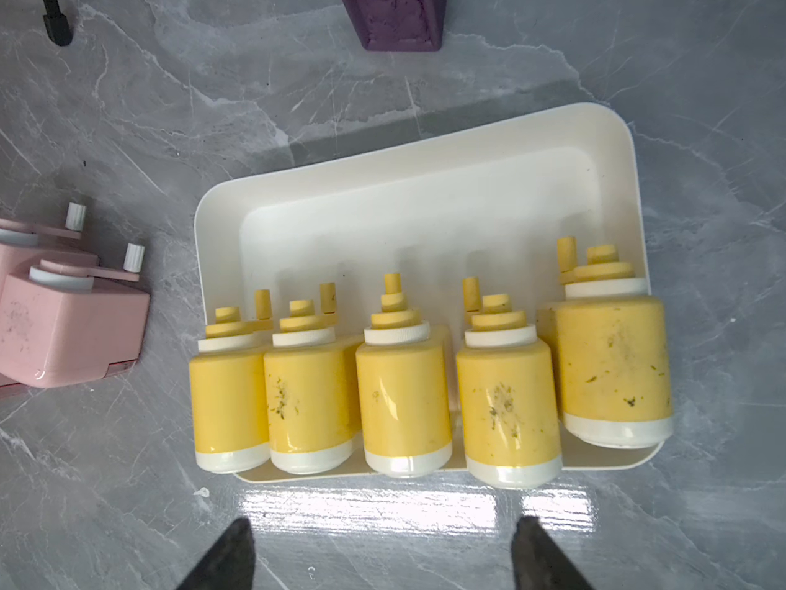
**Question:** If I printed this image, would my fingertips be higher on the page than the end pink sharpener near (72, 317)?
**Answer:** No.

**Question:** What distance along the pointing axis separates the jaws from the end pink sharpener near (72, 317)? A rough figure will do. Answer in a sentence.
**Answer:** Projected onto the approach axis, the distance from the fingertips to the end pink sharpener near (72, 317) comes to 18cm.

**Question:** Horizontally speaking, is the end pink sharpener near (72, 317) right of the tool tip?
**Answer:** no

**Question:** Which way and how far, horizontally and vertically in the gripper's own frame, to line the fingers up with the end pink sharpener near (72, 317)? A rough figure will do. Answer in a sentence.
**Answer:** Aligning the claw with the end pink sharpener near (72, 317) in the end effector's frame takes 21cm to the left and 4cm down.

